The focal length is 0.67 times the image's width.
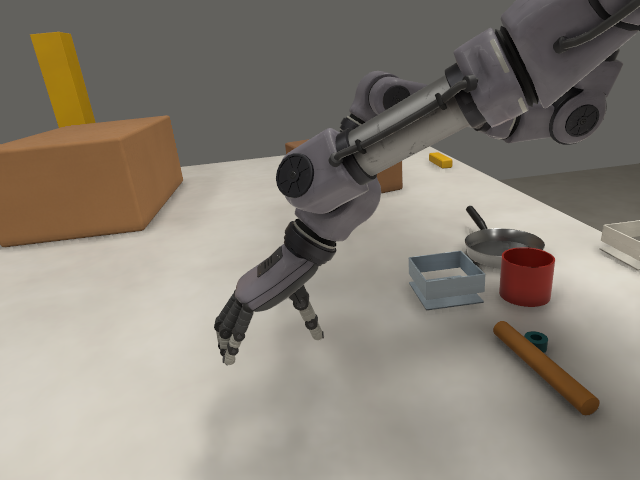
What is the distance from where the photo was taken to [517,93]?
32.8 cm

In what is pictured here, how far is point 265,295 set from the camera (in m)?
0.49

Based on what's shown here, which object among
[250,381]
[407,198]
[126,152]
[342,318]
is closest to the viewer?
[250,381]

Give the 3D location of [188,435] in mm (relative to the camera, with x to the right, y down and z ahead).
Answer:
(-190, 282, 627)

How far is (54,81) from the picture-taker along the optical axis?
2379 mm

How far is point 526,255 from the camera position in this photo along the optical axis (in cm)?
90.6

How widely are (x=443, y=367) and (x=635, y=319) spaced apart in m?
0.38

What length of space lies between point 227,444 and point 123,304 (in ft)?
1.79

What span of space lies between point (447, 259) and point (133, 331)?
0.69 m

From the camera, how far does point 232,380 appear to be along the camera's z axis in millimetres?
730

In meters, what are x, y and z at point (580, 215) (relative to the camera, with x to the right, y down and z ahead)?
(2.089, -0.196, 3.488)

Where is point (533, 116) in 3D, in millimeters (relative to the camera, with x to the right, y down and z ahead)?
(346, -200, 705)

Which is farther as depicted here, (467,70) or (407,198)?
(407,198)

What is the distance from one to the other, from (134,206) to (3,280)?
423 millimetres

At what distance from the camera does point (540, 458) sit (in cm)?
53.9

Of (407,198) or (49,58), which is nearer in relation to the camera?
(407,198)

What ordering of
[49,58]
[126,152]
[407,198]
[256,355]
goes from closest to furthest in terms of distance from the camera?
[256,355] → [126,152] → [407,198] → [49,58]

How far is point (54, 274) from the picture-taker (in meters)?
1.22

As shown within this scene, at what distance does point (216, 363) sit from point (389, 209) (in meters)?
0.87

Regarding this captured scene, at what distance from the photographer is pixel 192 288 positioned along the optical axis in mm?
1060

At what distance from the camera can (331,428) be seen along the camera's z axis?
0.61 meters

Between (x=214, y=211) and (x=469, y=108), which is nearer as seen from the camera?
(x=469, y=108)

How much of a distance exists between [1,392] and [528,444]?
846mm
